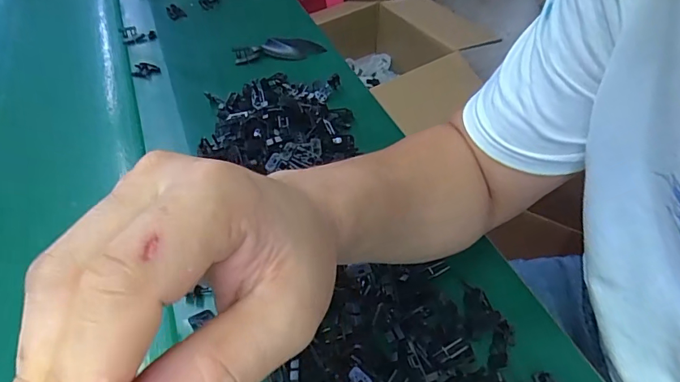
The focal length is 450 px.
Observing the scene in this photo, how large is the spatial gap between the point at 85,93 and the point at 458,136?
524 millimetres

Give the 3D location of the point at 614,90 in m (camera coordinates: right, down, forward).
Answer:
(0.161, -0.060, 0.283)

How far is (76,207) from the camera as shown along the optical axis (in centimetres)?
46.5

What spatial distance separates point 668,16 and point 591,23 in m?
0.039

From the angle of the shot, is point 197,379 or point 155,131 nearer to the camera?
point 197,379

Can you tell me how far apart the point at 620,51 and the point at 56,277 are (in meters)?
0.297

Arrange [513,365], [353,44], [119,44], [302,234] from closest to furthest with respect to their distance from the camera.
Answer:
[302,234] → [513,365] → [119,44] → [353,44]

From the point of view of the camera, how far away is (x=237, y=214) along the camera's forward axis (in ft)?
0.457

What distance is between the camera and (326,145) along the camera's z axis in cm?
48.8

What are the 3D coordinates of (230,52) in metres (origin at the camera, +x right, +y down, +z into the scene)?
(-0.159, -0.199, 0.638)

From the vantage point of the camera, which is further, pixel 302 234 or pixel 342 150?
pixel 342 150

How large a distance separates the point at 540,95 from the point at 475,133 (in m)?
0.057

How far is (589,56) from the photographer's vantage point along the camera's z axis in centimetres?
28.8

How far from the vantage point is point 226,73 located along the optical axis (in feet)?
2.052

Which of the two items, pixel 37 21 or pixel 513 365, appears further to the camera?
pixel 37 21

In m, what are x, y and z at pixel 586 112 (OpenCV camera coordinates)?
(0.155, -0.050, 0.301)

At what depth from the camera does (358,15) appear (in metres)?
1.298

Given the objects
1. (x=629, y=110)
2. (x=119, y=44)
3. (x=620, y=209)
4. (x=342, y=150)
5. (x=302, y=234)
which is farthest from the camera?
(x=119, y=44)

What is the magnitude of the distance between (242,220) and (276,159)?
1.040 ft

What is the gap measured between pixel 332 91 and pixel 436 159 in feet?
0.917

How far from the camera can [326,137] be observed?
1.639 ft

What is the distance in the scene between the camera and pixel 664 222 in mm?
315

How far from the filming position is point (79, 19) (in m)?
0.732
